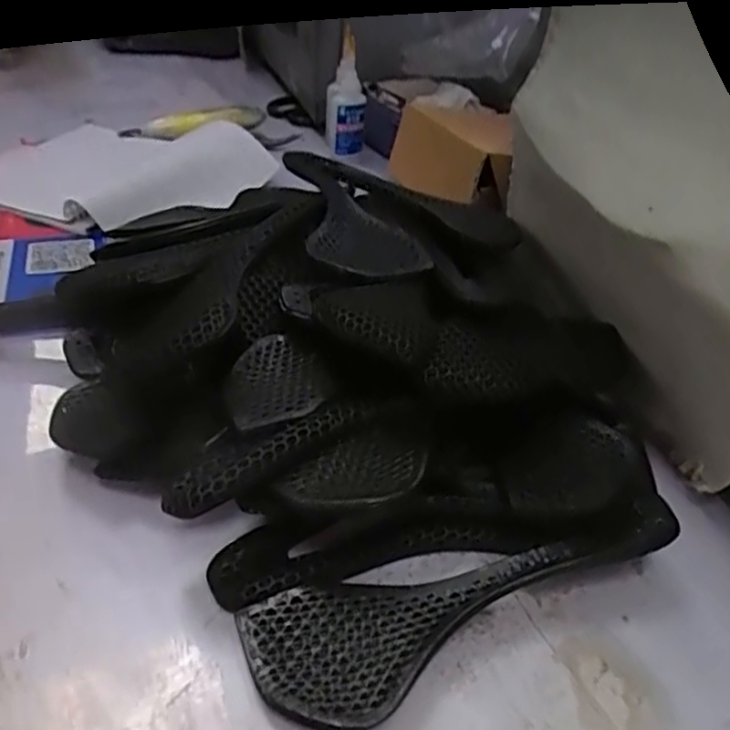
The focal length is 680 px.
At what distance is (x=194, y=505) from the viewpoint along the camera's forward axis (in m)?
0.318

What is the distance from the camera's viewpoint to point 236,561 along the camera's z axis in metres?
0.358

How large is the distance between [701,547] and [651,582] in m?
0.044

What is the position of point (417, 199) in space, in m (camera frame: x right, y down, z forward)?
(0.041, -0.130, 0.537)

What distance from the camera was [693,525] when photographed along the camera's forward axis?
407 mm

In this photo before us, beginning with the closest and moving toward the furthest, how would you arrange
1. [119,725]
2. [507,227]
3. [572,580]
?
[119,725]
[572,580]
[507,227]

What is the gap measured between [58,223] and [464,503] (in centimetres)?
51.2

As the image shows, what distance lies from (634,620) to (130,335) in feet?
1.158

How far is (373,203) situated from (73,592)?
376 millimetres

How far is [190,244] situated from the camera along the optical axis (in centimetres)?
55.0

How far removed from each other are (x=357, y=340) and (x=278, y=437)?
67 mm

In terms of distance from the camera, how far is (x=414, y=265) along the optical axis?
1.453 feet

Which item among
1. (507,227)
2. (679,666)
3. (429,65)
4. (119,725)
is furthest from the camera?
(429,65)

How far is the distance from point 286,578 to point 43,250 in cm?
44.4

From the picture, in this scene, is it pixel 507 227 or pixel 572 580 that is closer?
pixel 572 580

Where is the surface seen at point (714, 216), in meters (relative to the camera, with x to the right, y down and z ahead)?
(0.175, -0.074, 0.344)

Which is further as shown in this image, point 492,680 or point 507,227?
point 507,227

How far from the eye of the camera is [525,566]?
34.7cm

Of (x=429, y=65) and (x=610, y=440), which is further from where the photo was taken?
(x=429, y=65)

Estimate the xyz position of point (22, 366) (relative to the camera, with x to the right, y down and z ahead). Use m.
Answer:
(-0.253, 0.001, 0.505)

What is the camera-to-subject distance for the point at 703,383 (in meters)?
0.402

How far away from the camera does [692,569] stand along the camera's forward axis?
0.382 m

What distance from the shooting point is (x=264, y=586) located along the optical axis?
0.345m
